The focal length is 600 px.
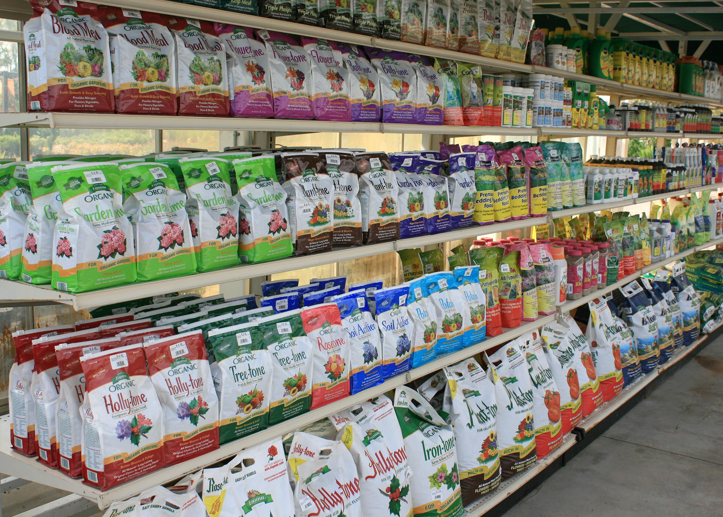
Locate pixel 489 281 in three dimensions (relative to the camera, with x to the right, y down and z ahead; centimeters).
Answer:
(68, 12, 315)

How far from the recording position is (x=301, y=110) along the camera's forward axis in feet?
7.35

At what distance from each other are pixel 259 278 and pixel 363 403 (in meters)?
1.11

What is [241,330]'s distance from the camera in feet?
6.53

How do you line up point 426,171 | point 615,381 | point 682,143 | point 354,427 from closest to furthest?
1. point 354,427
2. point 426,171
3. point 615,381
4. point 682,143

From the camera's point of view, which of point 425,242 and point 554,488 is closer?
point 425,242

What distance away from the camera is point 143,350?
1.74m

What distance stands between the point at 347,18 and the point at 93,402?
1671 millimetres

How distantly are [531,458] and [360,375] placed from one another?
132cm

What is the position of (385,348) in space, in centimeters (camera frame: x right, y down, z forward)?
(10, 38, 250)

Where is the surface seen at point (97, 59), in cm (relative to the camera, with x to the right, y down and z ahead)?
(-75, -56, 169)

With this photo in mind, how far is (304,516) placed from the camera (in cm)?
210

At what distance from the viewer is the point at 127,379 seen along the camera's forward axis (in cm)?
168

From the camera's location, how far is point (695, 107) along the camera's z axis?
6.15m

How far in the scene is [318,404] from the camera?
7.33 ft

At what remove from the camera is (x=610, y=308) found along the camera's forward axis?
177 inches

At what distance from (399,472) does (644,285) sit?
334cm

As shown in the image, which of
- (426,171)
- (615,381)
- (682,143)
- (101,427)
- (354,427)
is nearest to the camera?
(101,427)

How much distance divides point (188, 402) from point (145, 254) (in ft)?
1.51

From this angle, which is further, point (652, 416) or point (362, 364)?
point (652, 416)

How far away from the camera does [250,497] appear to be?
6.35 ft

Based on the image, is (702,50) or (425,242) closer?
(425,242)

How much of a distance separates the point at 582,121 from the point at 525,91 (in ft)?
2.79
